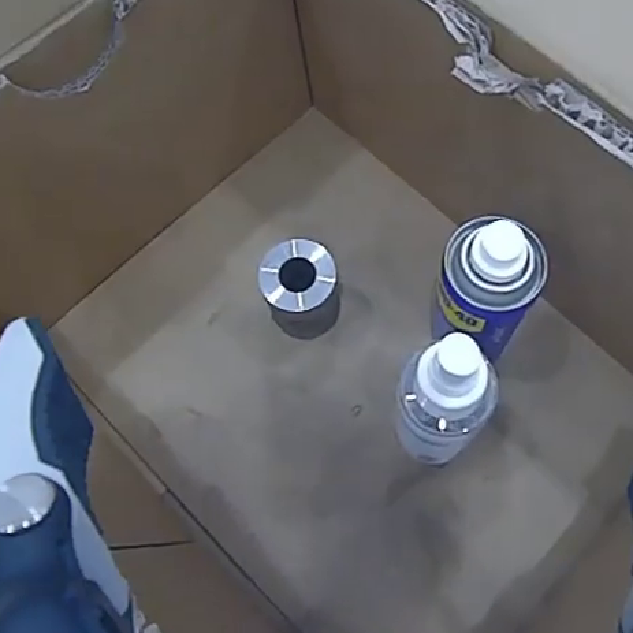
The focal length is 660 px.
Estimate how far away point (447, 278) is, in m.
0.277
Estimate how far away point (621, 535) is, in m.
0.301
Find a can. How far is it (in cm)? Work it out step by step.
Location: (476, 304)
Edges: (442, 265), (532, 303)
Size in pixels = √((532 - 442)² + (303 - 265)²) = 98 px
Actual size ≈ 4.0 cm
Distance from the camera = focal length · actual size / size in pixels = 660 · 4.0 / 98 = 26.9 cm
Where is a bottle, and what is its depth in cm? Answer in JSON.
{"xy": [446, 394], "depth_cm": 24.7}
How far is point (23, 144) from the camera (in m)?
0.269
